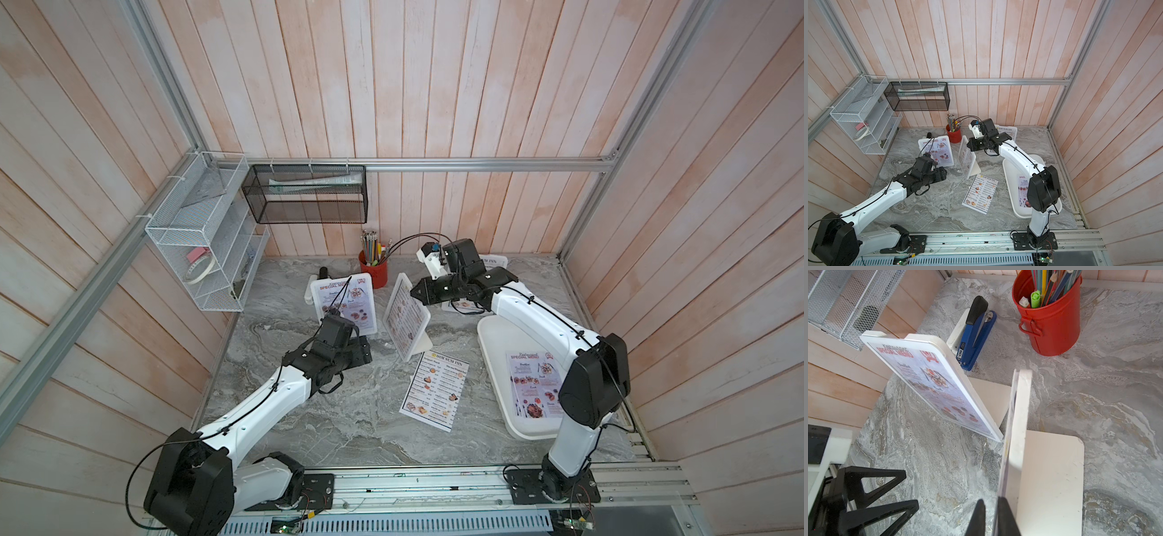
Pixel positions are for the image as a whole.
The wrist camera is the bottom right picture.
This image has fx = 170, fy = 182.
The alignment correction needed for the red pencil cup located at (1050,320) in the gripper's own frame is 8.2 centimeters right and 8.6 centimeters up.
Along the gripper's pointing direction, the blue stapler located at (975,331) lies ahead of the fingertips by 36.8 centimeters.
The lateral correction needed for the blue stapler located at (975,331) is to the left.
Depth-wise, along the approach, the red pencil cup located at (1050,320) lies in front of the fingers by 22.0 centimeters.
